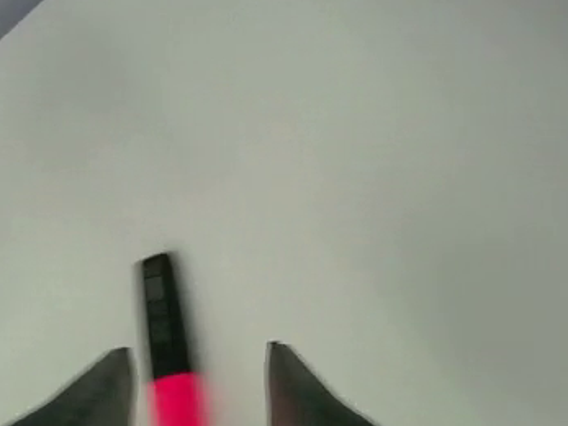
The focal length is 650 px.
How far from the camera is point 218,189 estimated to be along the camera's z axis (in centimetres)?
37.6

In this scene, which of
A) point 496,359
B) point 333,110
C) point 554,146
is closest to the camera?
point 496,359

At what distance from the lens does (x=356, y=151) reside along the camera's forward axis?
0.360 m

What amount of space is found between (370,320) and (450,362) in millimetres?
42

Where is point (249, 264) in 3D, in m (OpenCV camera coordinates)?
(-0.019, 0.028, 0.350)

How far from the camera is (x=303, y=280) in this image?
0.337 metres

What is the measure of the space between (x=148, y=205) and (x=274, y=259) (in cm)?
9.1

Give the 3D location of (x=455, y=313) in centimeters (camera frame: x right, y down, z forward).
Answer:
(8.0, 4.7, 30.8)

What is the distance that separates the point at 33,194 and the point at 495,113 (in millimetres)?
285

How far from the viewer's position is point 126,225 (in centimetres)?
38.5

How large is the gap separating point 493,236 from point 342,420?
0.241m

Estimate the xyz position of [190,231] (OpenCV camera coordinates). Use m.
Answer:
(-0.054, 0.011, 0.370)

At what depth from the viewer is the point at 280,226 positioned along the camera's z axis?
13.95 inches

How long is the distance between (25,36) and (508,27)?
33.8cm

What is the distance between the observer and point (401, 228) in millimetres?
334

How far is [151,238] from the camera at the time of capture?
37.6cm

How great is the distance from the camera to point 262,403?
31.6cm

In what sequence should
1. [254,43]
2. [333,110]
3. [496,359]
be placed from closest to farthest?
[496,359] → [333,110] → [254,43]

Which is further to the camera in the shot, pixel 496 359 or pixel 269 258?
pixel 269 258

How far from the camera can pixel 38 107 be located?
45.0 cm

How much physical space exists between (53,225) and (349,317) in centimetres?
20.2

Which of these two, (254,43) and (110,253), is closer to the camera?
(110,253)
